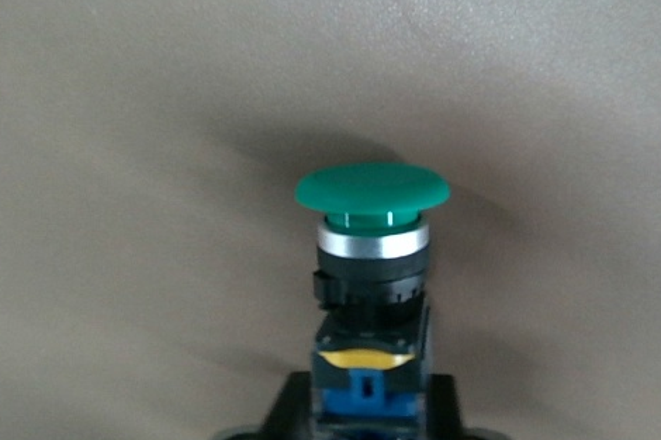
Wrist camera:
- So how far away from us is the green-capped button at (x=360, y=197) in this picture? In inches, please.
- That's 4.9 inches.
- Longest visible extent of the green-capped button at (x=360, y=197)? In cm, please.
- It's 3.7 centimeters long.
